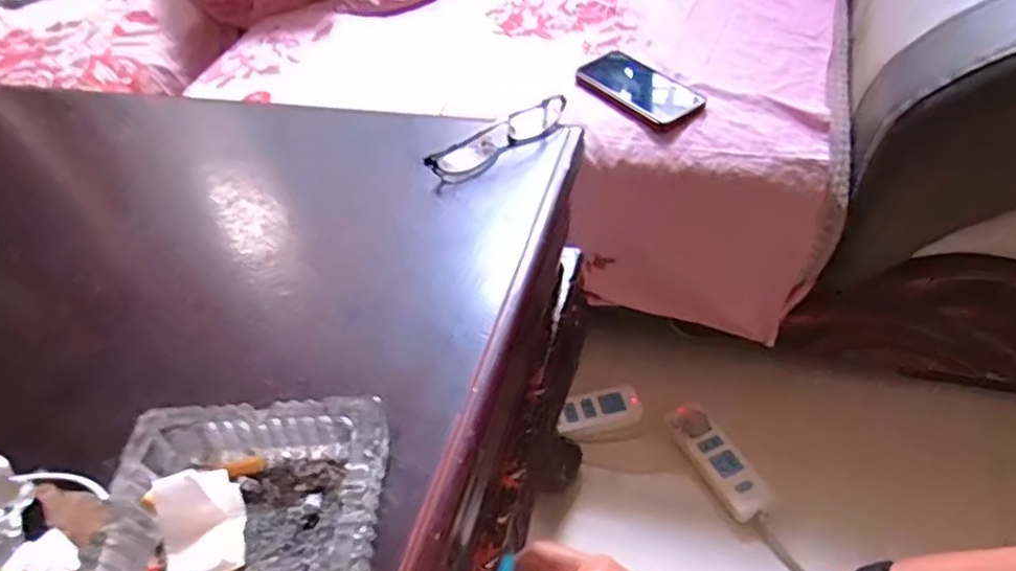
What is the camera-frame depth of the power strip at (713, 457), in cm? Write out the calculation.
Edge pixels: (678, 407), (759, 513)
Physical size parallel to the image plane ≈ 17.2 cm
Size in the image = √((759 − 678)² + (513 − 407)²) = 133 px
Focal length ≈ 680 px
Distance from the camera = focal length × physical size ÷ size in the image = 680 × 17.2 ÷ 133 = 87.9 cm
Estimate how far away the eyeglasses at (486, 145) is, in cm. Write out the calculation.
Edge pixels: (431, 171), (567, 103)
Physical size parallel to the image plane ≈ 11.6 cm
Size in the image = √((567 − 431)² + (171 − 103)²) = 152 px
Distance from the camera = focal length × physical size ÷ size in the image = 680 × 11.6 ÷ 152 = 51.9 cm
